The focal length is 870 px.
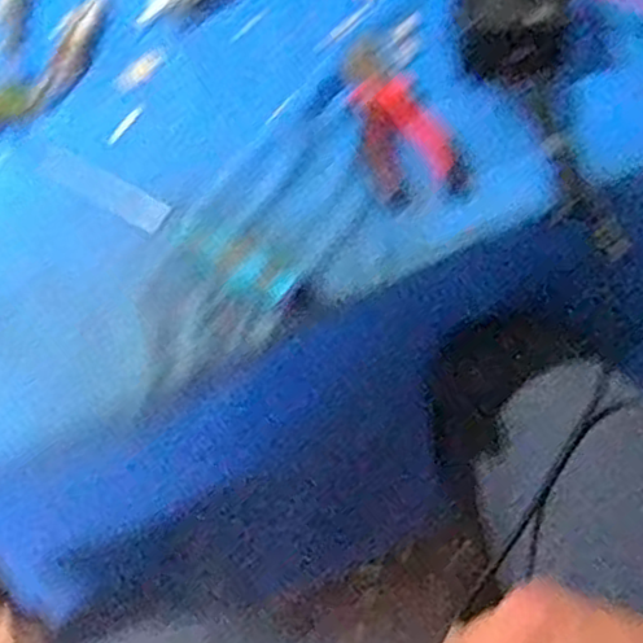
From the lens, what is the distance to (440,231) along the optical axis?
0.529 m

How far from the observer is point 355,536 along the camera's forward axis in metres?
0.627

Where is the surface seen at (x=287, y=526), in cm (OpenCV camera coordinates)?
(-2.4, 14.5, 60.8)

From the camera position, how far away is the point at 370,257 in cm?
52.2

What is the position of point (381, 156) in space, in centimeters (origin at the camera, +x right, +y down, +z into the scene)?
(4.0, -10.8, 57.0)

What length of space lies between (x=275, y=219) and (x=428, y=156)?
109 mm

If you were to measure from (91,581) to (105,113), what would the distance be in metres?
0.321

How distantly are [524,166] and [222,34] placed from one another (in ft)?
0.852

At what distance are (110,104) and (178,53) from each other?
0.068 m

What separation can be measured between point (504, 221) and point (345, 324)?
154 millimetres

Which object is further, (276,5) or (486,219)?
(276,5)

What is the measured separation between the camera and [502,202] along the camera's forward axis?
0.542 meters

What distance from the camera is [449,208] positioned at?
54.0 centimetres

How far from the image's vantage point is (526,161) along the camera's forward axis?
0.549 metres

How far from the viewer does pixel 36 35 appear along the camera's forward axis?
2.154ft

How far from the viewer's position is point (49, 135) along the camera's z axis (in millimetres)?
604

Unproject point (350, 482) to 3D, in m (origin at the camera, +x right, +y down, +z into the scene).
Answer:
(0.022, 0.118, 0.632)

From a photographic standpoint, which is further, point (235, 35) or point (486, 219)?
point (235, 35)

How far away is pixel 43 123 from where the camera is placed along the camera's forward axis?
1.992ft

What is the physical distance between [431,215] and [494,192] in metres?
0.045
